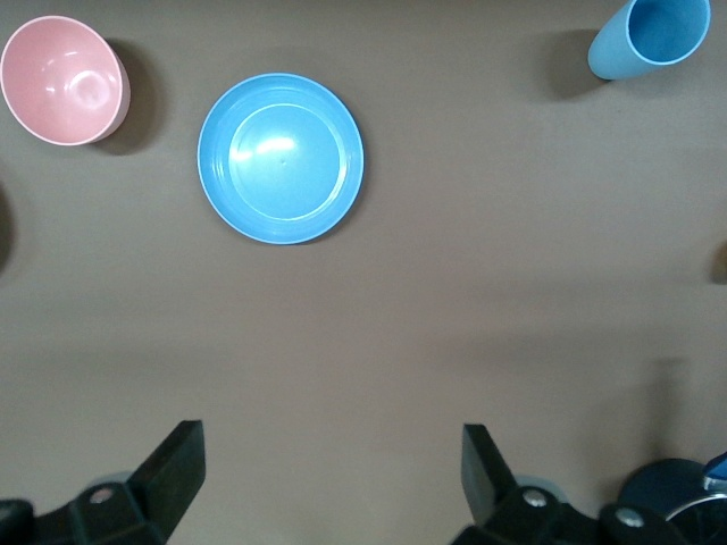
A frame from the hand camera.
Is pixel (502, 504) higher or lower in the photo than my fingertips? lower
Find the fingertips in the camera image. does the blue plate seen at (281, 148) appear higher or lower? higher
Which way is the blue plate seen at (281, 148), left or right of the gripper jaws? left
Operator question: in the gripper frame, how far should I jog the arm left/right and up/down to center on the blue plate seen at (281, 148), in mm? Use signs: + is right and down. (-90, -170)
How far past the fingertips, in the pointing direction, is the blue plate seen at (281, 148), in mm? 397
